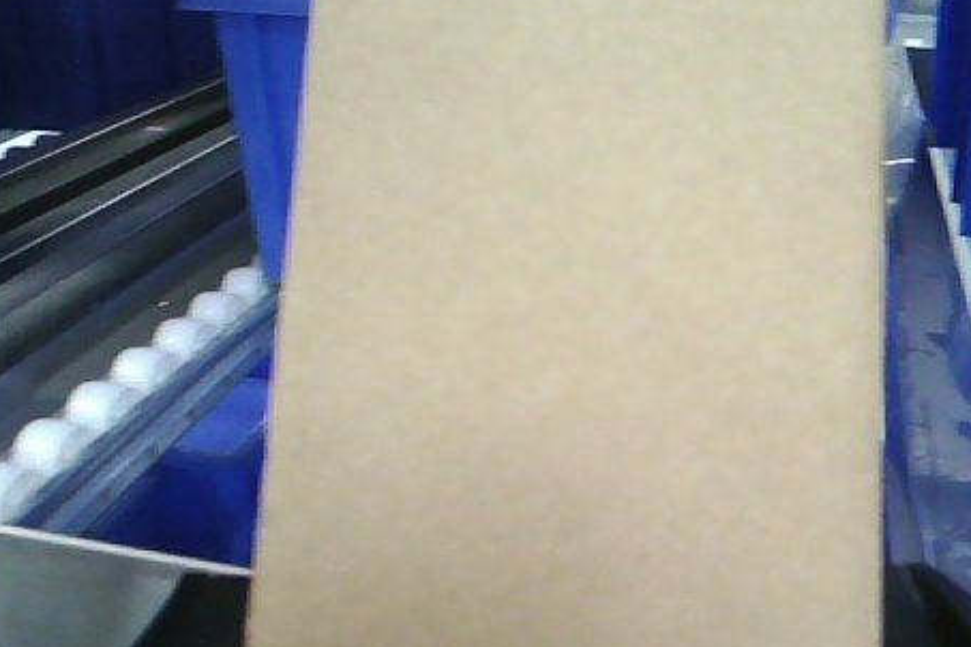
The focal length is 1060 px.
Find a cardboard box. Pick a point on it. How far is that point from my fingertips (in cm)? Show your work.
Where the fingertips would meet: pixel (541, 615), depth ~ 12.0 cm
Cardboard box: pixel (562, 386), depth ~ 8.8 cm
Forward = object depth - fingertip depth = 8.8 - 12.0 = -3.2 cm
Right of the fingertips ~ 0.2 cm
Down from the fingertips ~ -2.7 cm
Total distance = sqrt(forward**2 + right**2 + down**2) = sqrt((-3.2)**2 + 0.2**2 + (-2.7)**2) = 4.2 cm
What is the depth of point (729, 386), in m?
0.09
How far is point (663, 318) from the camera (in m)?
0.09
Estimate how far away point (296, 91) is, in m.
0.56
